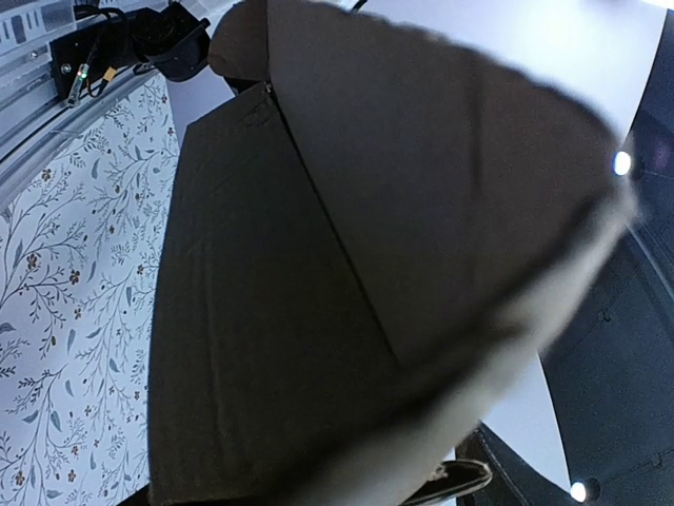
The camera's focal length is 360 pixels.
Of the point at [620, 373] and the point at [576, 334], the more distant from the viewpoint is the point at [576, 334].
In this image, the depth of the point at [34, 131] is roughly 25.9 centimetres.
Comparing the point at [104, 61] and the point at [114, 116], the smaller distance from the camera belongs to the point at [104, 61].
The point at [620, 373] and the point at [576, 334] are 55.0 centimetres apart.
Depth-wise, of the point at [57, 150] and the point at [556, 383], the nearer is the point at [57, 150].
